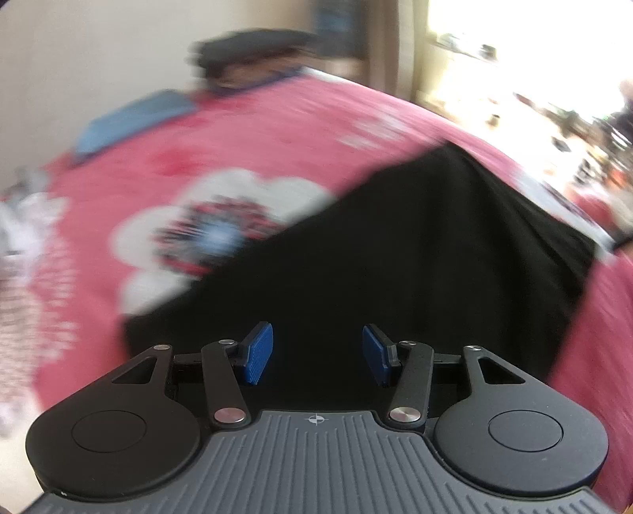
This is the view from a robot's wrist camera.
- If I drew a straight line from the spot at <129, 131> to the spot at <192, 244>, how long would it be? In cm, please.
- About 40.6 cm.
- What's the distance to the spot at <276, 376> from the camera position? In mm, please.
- About 192 mm.
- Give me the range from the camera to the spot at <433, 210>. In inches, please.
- About 11.6 in.
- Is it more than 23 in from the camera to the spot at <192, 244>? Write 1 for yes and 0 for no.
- 0
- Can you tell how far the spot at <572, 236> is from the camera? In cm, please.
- About 26.6 cm.
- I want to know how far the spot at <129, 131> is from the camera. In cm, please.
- About 47.8 cm.
